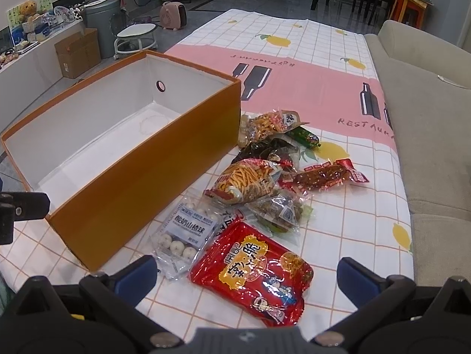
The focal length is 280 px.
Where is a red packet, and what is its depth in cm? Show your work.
Position in the image: (245, 266)
Endpoints: (210, 247), (303, 302)
Apparent size = sqrt((303 - 210)^2 + (302 - 247)^2) = 108 px
Real size: about 11.7 cm
Distance = focal length * real size / apparent size = 280 * 11.7 / 108 = 30.3 cm
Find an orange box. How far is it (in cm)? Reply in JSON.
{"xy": [118, 145], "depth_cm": 43.5}
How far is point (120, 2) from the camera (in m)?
1.511
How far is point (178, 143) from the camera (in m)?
0.326
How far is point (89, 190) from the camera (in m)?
0.247
